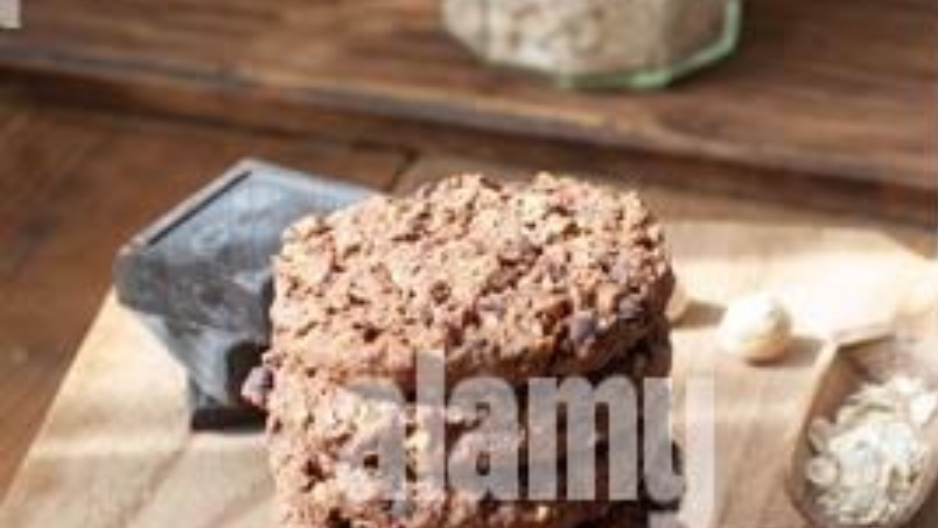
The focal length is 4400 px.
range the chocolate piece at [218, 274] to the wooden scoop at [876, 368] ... 128 millimeters.
